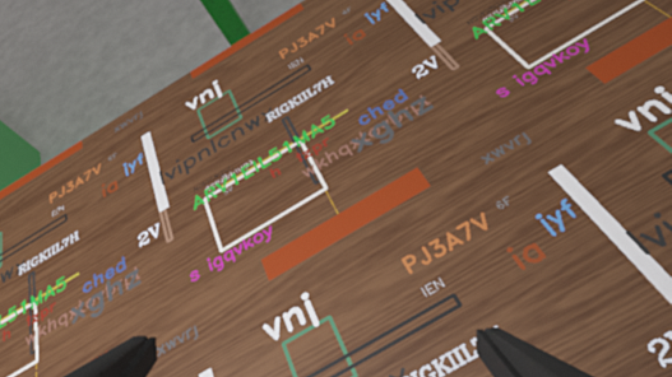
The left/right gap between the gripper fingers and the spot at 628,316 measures 136 millimeters to the right.
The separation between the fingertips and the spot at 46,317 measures 331 millimeters.
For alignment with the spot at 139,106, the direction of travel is left.
